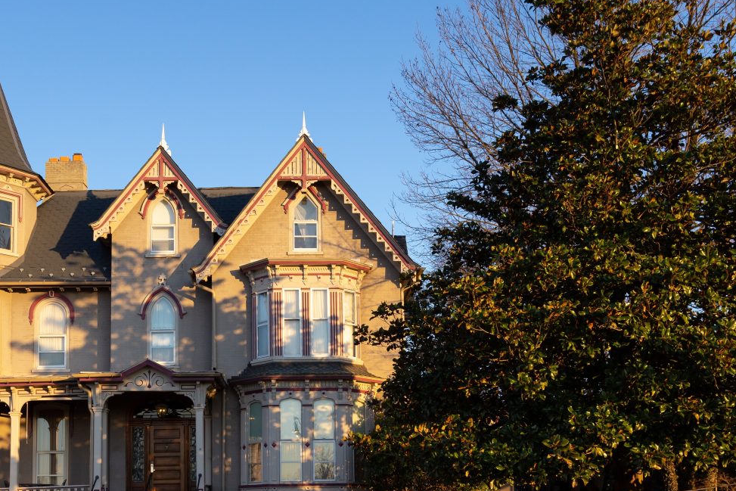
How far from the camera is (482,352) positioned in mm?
18063

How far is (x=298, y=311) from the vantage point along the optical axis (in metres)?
28.3

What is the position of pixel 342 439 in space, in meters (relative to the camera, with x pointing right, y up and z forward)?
(-0.68, -5.20, 26.88)

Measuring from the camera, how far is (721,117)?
19.9 m

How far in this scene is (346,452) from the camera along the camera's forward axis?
27.3m

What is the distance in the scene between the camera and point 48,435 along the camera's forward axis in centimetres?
2909

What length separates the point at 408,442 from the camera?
18.4 meters

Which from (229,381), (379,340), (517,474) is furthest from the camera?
(229,381)

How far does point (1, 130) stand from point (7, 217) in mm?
2849

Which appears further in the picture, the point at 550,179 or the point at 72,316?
the point at 72,316

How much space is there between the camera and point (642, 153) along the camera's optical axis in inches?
724

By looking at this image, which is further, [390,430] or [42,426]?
[42,426]

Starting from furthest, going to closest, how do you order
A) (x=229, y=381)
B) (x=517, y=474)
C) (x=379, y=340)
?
(x=229, y=381) → (x=379, y=340) → (x=517, y=474)

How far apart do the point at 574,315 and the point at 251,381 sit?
12.2 meters

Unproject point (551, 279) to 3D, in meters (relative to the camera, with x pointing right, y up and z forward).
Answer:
(3.09, -0.59, 17.46)

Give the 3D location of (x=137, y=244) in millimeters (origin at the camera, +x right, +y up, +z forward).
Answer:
(-6791, 30, 29427)

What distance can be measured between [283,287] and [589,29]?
11918mm

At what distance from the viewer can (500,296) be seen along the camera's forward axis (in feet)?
58.6

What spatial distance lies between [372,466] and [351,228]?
25.5ft

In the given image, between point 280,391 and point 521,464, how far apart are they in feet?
36.8

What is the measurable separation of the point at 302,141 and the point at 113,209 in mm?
5851

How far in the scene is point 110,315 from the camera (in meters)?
29.6

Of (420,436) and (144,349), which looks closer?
(420,436)
